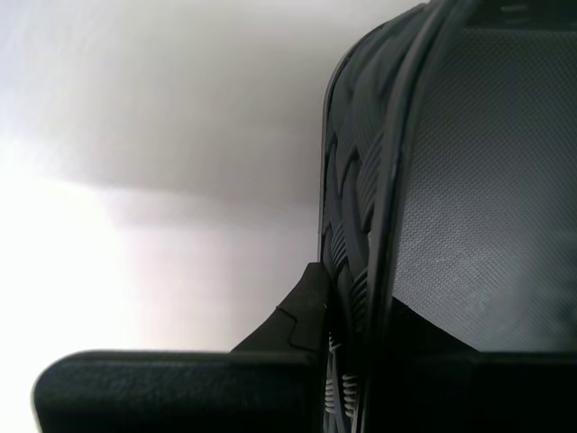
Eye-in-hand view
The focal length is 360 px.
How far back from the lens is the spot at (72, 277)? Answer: Roughly 13.1 cm
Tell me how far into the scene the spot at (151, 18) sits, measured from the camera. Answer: Roughly 11.4 cm
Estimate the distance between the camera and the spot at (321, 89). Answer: Roughly 13.3 cm
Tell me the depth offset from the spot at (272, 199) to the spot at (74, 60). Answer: Roughly -3.0 cm
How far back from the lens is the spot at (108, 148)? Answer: Roughly 12.2 cm
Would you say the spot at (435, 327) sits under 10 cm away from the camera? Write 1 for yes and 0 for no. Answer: 1
